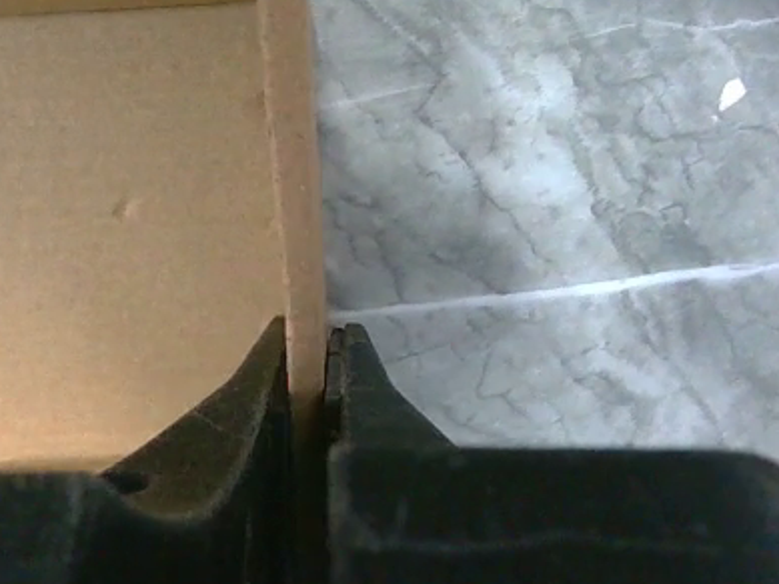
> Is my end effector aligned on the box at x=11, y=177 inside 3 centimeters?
No.
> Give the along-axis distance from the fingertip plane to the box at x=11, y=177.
0.9 inches.
